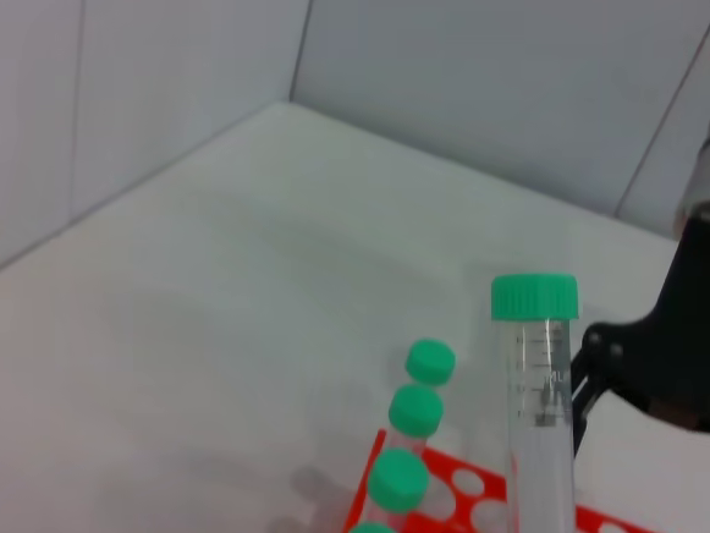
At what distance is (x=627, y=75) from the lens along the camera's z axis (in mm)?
725

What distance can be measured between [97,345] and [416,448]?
0.747 feet

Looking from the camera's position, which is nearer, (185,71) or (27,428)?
(27,428)

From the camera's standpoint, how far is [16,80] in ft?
1.364

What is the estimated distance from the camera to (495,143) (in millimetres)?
795

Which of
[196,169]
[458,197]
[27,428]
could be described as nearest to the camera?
[27,428]

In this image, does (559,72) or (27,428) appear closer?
(27,428)

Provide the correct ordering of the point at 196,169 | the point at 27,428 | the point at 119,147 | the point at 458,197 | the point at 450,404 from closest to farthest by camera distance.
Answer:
the point at 27,428 → the point at 450,404 → the point at 119,147 → the point at 196,169 → the point at 458,197

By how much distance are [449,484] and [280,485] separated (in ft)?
0.303

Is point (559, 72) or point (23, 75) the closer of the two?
point (23, 75)

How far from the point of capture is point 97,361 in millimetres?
428

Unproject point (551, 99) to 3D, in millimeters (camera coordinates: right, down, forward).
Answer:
(198, -169, 757)

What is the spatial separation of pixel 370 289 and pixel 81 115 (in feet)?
0.763

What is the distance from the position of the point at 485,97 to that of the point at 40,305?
1.632 ft

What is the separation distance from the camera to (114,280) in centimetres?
49.2

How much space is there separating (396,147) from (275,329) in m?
0.365

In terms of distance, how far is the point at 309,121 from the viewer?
796 mm

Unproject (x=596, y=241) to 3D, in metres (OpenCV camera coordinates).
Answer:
(0.237, -0.025, 0.731)

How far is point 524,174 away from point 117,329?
497 millimetres

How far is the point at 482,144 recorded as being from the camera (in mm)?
801

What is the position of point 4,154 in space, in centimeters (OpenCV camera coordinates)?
(-20.1, -6.4, 43.2)

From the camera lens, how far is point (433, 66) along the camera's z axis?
0.777m

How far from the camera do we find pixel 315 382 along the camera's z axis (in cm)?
46.0
